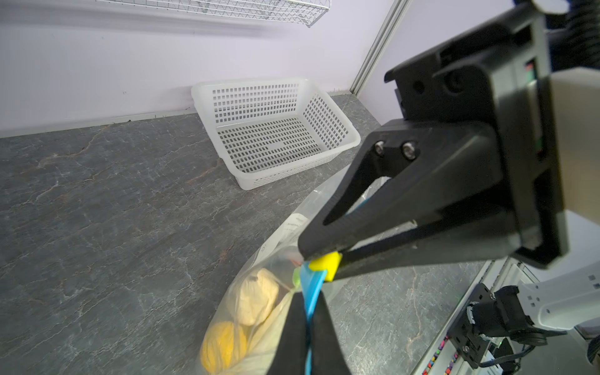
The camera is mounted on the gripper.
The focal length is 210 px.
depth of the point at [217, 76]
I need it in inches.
Maybe 22.0 in.
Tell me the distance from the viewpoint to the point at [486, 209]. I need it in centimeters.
That's 8.2 cm.
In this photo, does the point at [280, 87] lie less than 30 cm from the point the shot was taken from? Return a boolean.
False
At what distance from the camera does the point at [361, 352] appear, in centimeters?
38.0 cm from the camera.
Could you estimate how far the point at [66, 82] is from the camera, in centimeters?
It's 40.4 cm away.
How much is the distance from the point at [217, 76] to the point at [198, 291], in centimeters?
The distance is about 48.5 cm.
